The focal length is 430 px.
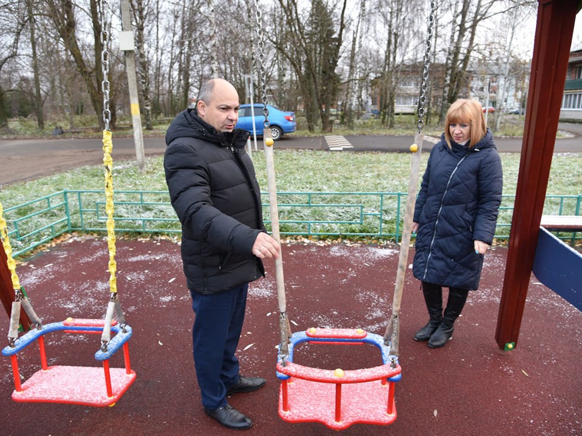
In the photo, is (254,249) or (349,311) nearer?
(254,249)

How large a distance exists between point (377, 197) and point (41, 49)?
27.2 meters

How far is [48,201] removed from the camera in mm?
6566

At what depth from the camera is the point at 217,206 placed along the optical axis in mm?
2184

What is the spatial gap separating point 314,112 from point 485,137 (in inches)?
743

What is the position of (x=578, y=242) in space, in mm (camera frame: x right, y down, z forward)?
(4020, 343, 6016)

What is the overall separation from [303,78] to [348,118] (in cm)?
416

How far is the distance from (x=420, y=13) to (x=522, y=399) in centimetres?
2430

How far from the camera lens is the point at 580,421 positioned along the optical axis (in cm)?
259

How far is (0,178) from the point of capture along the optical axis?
36.8 feet

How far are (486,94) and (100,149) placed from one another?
19.2 m

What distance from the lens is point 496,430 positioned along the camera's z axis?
2.54 meters

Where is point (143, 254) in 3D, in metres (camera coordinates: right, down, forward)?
(-1.97, 0.48, 5.75)

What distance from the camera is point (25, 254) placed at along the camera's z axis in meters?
5.73

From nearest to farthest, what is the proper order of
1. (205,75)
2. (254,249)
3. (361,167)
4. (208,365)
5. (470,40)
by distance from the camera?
1. (254,249)
2. (208,365)
3. (361,167)
4. (470,40)
5. (205,75)

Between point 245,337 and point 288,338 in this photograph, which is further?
point 245,337

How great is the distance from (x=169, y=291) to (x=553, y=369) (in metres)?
3.53

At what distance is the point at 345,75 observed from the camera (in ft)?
104

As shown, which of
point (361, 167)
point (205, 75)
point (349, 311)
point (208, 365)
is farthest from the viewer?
point (205, 75)

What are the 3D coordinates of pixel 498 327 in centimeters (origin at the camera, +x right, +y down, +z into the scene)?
(159, 84, 330)

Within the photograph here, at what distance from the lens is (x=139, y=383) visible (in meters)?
3.02

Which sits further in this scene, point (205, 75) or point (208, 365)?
point (205, 75)

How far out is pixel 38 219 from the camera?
668cm
